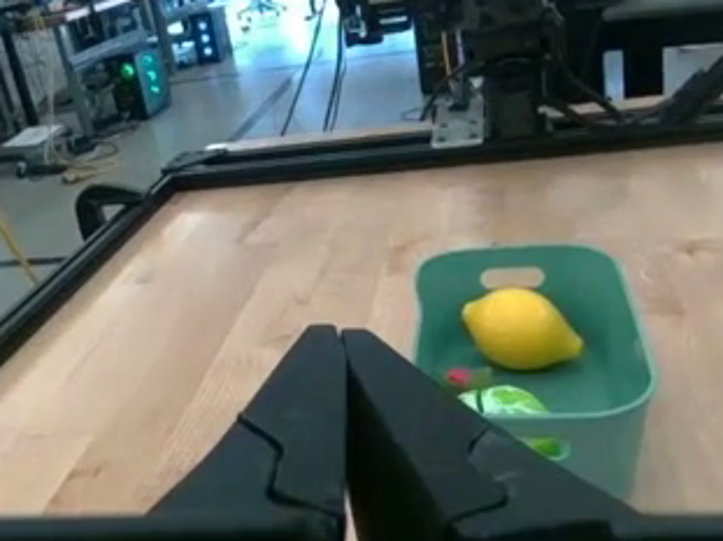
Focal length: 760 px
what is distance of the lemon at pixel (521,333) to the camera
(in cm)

38.8 centimetres.

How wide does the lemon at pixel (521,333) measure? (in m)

0.044 metres.

